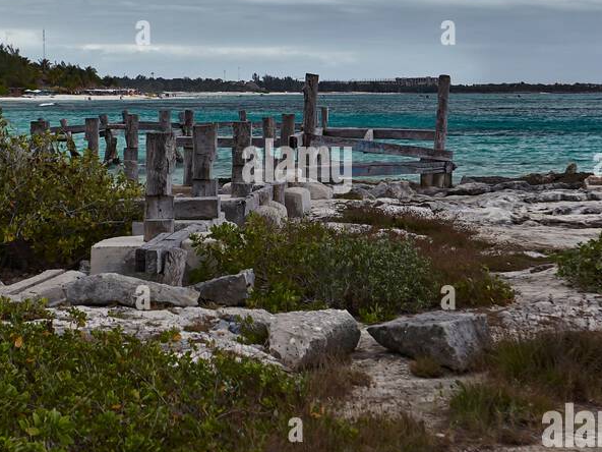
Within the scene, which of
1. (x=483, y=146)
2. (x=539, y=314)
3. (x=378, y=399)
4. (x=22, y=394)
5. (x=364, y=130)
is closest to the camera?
(x=22, y=394)

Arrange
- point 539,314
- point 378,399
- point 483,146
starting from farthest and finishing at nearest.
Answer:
point 483,146 → point 539,314 → point 378,399

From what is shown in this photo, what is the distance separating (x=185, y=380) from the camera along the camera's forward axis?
22.5 feet

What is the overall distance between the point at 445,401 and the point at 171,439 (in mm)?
2464

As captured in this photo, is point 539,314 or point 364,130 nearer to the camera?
point 539,314

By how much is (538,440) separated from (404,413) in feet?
3.26

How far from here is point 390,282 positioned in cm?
1082

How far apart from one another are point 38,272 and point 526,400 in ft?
27.9

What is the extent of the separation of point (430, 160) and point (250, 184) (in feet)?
40.5

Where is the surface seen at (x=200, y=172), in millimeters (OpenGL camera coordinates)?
(-1714, 912, -15271)

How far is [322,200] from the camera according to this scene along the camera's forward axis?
23.3 m

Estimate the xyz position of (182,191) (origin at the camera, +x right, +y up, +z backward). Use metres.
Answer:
(-2.45, 0.70, -18.45)

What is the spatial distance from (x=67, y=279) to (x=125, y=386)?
4.66 meters

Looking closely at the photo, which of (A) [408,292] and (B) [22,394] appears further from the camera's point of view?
(A) [408,292]

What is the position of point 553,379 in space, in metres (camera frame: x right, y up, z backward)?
(2.16, -1.31, -7.67)

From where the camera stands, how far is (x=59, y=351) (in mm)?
7282

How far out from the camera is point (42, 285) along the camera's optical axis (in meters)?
10.7

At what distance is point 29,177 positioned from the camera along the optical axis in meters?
13.4

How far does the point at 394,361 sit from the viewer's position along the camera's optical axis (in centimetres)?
873

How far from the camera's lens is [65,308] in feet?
29.9

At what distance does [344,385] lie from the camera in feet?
24.9

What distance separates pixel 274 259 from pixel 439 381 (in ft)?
12.4

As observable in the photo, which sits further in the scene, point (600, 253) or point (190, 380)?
point (600, 253)
